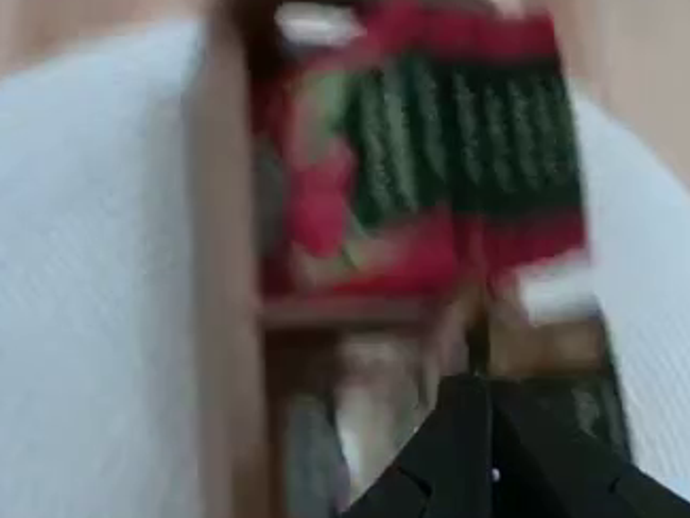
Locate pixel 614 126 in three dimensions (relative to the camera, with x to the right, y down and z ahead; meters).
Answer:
(0.110, -0.054, 0.271)

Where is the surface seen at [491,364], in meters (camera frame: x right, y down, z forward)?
(0.031, 0.022, 0.143)

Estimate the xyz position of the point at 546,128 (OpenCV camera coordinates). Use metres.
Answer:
(0.047, -0.030, 0.157)

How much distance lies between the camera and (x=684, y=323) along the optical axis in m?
0.26

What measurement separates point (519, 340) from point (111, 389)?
109mm

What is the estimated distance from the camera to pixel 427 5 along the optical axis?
16.7cm

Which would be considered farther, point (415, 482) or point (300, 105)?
point (300, 105)

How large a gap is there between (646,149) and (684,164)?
21mm

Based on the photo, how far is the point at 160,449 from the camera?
18.8cm

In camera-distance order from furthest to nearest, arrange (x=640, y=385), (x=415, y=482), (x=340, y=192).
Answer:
(x=640, y=385) > (x=340, y=192) > (x=415, y=482)

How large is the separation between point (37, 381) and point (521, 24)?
151 mm

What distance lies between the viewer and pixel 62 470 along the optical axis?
18.0 centimetres

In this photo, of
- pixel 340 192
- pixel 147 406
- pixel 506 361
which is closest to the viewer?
pixel 506 361

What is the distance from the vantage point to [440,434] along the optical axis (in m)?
0.08

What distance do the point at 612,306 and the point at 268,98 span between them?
147 mm

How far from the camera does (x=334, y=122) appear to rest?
167mm

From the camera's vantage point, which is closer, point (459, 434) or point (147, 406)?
point (459, 434)

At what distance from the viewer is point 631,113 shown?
0.912ft

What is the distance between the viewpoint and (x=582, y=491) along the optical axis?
0.216ft

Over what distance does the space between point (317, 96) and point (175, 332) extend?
77 millimetres

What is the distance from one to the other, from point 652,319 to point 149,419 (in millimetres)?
181

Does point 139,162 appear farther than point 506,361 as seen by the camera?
Yes

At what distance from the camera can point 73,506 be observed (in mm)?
178
